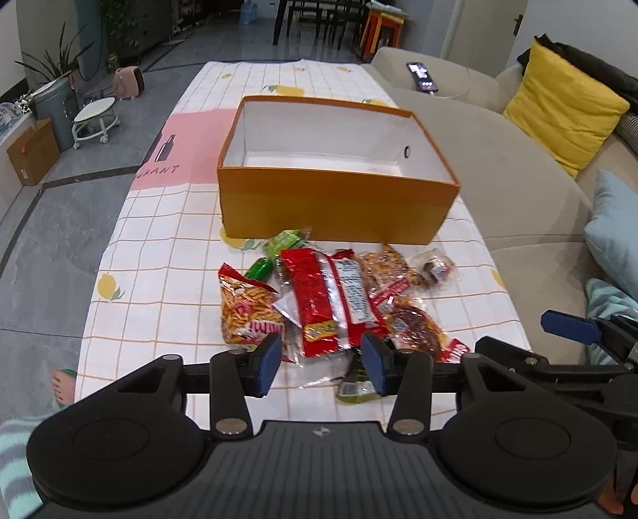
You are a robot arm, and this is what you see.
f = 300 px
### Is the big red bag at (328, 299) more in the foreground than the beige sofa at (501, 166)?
yes

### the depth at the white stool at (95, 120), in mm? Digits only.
1153

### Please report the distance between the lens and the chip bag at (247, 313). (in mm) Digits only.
278

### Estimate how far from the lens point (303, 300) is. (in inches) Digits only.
11.5

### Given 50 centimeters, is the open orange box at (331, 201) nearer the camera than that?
yes

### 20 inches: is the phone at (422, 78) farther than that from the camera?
yes

